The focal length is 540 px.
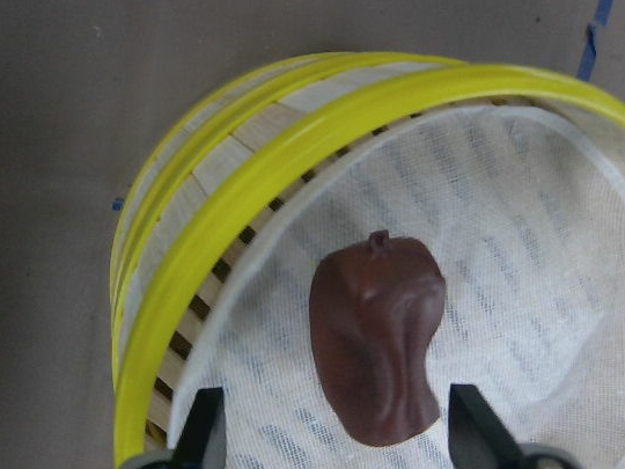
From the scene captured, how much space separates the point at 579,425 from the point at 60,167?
10.11 inches

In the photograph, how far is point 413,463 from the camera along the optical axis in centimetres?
23.5

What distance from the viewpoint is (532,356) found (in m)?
0.240

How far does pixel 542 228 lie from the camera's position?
0.219 meters

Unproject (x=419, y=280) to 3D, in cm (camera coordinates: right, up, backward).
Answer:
(3.1, -1.3, -15.5)

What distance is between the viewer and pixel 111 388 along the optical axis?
0.270m

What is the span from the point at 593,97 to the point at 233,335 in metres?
0.136

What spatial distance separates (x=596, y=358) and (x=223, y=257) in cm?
18.1

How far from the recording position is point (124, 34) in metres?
0.224

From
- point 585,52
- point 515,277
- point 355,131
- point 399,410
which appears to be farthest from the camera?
point 585,52

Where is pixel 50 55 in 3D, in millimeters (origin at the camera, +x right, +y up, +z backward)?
(-108, 74, -217)

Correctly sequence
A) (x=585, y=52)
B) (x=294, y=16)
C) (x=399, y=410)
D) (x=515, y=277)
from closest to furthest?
(x=399, y=410)
(x=515, y=277)
(x=294, y=16)
(x=585, y=52)

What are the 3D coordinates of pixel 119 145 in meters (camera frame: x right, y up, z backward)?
(-0.086, 0.040, -0.236)

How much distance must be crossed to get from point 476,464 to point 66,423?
8.48 inches

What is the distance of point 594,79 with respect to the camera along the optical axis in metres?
0.316

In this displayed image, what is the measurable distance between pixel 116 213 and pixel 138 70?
66mm

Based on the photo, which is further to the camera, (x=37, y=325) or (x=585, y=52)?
(x=585, y=52)

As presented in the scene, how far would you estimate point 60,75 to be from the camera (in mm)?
220

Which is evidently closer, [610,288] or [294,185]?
[294,185]

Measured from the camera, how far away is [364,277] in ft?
0.505

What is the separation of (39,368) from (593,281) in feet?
0.841

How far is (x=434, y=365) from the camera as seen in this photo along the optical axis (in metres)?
0.223
